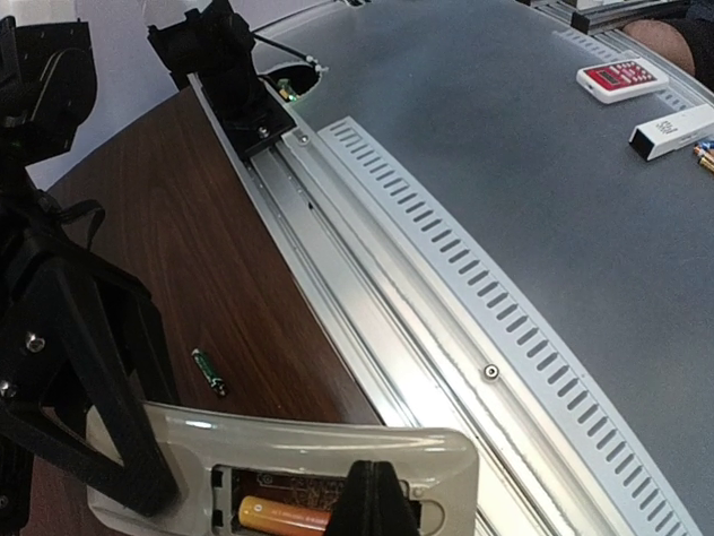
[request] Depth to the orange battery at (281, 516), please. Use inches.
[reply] Roughly 3.5 inches.
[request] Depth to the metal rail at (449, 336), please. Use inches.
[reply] Roughly 9.6 inches.
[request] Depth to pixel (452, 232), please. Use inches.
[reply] Roughly 11.2 inches.
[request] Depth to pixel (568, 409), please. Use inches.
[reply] Roughly 8.0 inches.
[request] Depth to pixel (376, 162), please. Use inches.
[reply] Roughly 13.1 inches.
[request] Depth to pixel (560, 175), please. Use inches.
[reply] Roughly 11.5 inches.
